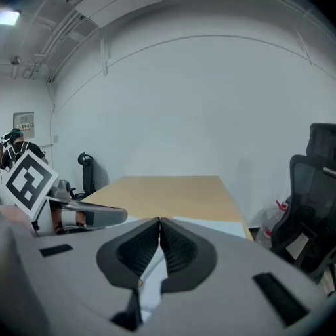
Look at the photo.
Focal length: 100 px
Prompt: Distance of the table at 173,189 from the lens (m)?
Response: 0.678

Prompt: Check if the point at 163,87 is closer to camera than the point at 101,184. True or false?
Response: True

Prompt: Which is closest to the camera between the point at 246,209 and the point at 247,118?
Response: point at 247,118

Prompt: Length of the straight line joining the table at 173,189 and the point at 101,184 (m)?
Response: 1.114

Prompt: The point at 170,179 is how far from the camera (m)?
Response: 0.850

